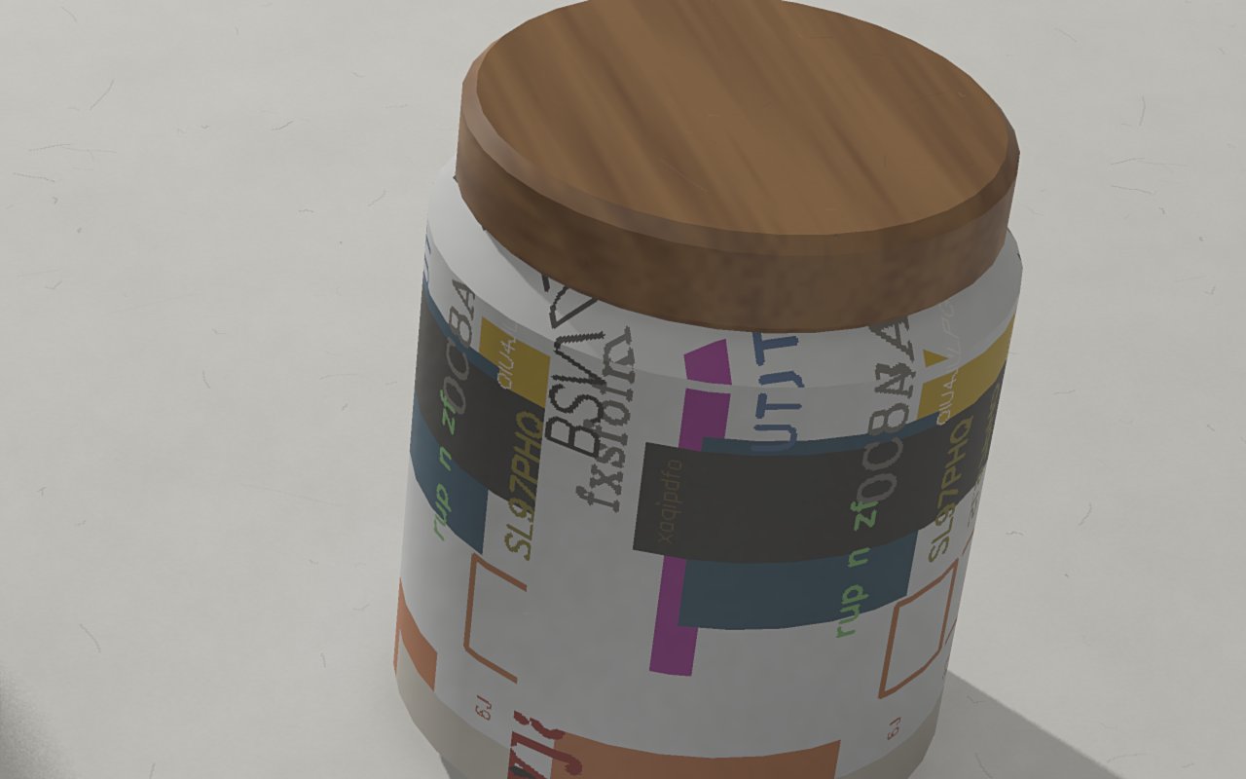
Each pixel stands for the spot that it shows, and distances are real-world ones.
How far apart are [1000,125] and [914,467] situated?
0.166ft

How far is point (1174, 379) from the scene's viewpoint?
58.8cm

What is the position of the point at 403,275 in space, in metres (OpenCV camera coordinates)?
(-0.042, -0.022, 0.593)

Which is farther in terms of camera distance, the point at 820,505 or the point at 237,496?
the point at 237,496

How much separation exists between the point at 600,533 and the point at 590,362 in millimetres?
26

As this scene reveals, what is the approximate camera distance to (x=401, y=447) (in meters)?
0.54

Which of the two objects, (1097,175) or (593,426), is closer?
(593,426)

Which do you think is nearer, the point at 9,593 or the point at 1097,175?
the point at 9,593

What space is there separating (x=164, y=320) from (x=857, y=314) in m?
0.20

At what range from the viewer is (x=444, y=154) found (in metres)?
0.64

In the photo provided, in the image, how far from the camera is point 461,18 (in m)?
0.69

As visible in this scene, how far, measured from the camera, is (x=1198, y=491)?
55.5 centimetres

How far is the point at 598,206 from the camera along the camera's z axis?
404 millimetres

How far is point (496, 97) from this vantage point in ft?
1.40

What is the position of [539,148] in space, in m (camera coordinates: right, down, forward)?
(-0.011, -0.032, 0.415)

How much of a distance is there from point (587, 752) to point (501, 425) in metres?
0.05

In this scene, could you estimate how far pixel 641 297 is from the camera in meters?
0.41
